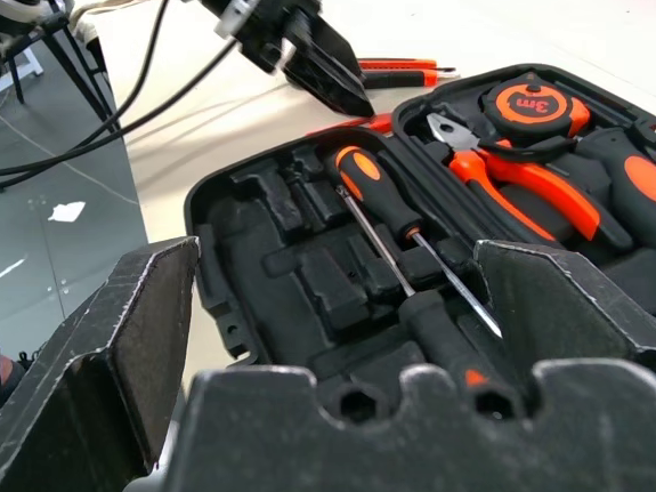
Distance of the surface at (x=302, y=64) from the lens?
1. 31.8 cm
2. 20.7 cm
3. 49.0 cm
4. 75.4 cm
1
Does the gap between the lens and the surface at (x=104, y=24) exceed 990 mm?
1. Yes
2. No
2
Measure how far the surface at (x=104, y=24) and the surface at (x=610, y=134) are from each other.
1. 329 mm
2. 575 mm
2
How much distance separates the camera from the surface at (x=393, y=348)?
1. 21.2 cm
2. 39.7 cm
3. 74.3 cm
1
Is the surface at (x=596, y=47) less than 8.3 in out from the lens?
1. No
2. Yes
1
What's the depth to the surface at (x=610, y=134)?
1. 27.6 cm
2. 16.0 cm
1
